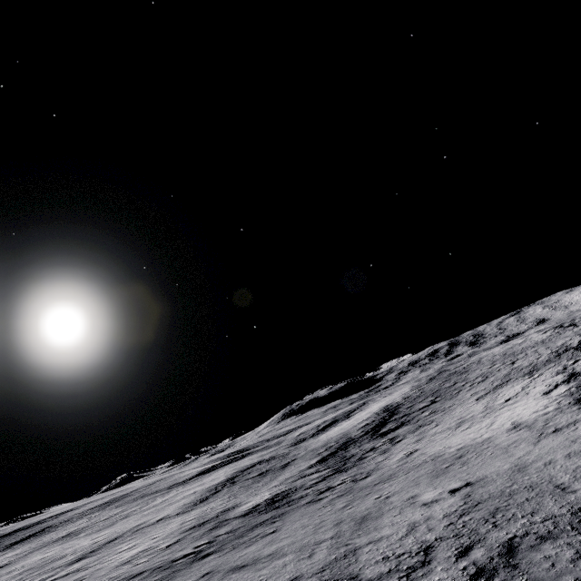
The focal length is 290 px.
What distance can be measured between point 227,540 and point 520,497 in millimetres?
12819

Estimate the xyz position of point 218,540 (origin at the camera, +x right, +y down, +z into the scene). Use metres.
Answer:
(-3.63, 12.56, 14.59)

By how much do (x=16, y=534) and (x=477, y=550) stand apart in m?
81.9

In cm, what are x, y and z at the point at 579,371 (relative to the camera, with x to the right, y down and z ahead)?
(2085, 586, 2095)

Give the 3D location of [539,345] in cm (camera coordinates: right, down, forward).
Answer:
(3032, 668, 3534)

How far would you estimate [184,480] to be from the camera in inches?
1941

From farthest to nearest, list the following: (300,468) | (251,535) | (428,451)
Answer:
1. (300,468)
2. (428,451)
3. (251,535)

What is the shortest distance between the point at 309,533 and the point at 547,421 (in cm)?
1282

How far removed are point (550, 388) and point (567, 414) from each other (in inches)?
282

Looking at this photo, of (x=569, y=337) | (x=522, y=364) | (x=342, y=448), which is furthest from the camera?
(x=569, y=337)

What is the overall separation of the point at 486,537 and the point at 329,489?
440 inches

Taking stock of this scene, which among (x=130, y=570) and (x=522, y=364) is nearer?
(x=130, y=570)

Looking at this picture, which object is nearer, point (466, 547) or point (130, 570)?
point (466, 547)

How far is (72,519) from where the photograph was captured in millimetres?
49562

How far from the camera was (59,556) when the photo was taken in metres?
25.9

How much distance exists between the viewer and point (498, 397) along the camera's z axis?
2350cm

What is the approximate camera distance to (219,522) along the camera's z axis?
17.9 meters

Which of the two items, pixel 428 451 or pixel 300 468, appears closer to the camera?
pixel 428 451

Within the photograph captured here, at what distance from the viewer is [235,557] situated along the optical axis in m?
11.9

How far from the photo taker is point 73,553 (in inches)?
973

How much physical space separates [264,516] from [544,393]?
19783mm

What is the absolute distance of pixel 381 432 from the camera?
2781cm

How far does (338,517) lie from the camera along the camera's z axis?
12547 millimetres
